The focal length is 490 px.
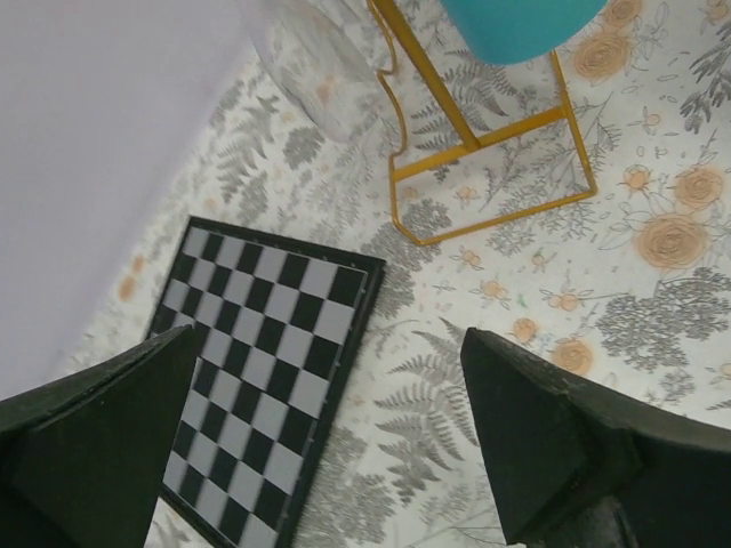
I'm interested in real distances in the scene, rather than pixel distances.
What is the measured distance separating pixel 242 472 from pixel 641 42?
0.512 metres

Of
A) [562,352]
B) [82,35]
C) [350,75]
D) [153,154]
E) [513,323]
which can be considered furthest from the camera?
[153,154]

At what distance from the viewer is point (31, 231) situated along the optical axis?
633 mm

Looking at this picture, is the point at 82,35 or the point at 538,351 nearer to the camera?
the point at 538,351

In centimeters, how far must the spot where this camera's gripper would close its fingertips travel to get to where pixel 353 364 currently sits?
32.1

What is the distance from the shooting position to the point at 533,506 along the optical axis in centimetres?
9.9

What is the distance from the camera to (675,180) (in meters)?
0.364

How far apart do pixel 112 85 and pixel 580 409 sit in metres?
0.700

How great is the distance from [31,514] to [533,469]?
0.291 feet

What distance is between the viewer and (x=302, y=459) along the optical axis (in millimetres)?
439

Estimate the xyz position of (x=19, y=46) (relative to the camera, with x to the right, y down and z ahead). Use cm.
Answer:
(-39.5, -26.1, 53.2)

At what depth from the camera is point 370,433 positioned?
434 mm

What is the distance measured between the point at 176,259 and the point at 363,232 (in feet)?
0.905

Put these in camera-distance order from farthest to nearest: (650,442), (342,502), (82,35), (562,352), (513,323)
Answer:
1. (82,35)
2. (342,502)
3. (513,323)
4. (562,352)
5. (650,442)

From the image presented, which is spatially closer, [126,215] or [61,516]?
[61,516]

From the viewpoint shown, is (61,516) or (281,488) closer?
(61,516)

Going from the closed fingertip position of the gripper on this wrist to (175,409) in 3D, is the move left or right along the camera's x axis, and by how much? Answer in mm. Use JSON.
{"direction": "left", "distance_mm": 41}

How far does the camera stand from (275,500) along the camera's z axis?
44.1 cm

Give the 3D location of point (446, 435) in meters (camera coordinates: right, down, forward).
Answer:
(0.064, 0.130, 0.399)

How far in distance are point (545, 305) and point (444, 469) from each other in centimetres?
15.1

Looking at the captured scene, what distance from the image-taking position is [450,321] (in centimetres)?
42.5

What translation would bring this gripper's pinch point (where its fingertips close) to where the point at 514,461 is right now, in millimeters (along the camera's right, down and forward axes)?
(45, 21, -40)

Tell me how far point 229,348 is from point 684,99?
0.462 m

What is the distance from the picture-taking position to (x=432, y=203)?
467 millimetres

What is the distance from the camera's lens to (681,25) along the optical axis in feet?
1.290

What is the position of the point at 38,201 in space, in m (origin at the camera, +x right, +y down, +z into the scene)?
(-0.436, -0.097, 0.621)

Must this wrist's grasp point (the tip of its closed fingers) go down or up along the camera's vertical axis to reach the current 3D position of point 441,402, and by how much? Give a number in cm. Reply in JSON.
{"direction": "down", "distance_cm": 8.6}
